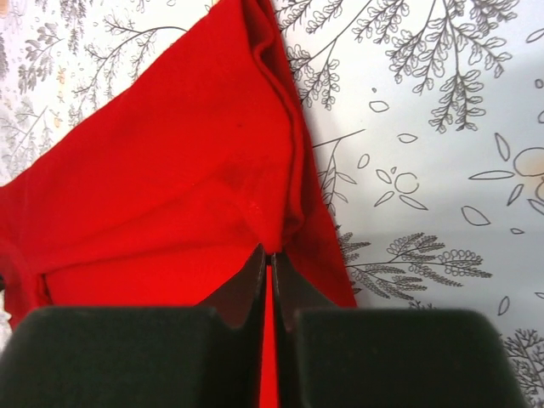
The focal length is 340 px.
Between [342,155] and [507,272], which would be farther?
[342,155]

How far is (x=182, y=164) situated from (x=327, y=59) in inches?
3.79

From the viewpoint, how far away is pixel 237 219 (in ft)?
0.542

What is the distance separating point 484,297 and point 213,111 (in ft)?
0.445

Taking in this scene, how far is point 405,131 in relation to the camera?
115 millimetres

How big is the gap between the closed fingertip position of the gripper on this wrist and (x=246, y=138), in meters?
0.052

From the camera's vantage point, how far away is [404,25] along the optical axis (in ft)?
0.352

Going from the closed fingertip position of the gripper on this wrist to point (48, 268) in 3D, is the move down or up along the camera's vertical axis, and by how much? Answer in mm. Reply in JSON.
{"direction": "down", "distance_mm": 46}

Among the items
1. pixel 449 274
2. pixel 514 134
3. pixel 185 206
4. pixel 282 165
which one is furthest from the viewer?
pixel 185 206

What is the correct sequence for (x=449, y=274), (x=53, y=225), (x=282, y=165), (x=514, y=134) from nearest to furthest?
(x=514, y=134)
(x=449, y=274)
(x=282, y=165)
(x=53, y=225)

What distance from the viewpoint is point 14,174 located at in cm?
37.7

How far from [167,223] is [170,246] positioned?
0.017 meters

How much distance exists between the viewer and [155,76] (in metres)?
0.177

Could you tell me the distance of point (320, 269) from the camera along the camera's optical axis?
145 mm

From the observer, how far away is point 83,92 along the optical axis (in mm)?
240

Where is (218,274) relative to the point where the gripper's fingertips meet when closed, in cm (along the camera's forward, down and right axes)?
(4.4, 1.9, -2.9)

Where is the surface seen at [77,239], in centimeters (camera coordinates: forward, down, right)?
(29.3, 2.8, -17.2)

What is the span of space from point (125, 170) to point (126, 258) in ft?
0.244

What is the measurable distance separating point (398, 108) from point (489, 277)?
65 mm

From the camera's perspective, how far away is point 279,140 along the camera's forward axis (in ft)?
0.467

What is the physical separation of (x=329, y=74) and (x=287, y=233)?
66 millimetres

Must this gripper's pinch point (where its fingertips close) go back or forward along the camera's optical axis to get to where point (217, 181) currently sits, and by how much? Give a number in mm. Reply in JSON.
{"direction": "forward", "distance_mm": 20}

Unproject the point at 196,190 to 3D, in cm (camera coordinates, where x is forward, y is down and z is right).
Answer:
(18.1, -0.9, -4.1)

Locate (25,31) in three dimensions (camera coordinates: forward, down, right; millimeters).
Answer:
(273, -146, -204)

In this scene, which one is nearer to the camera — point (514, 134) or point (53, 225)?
point (514, 134)

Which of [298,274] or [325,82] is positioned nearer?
[298,274]

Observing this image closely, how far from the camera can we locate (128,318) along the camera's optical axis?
3.3 centimetres
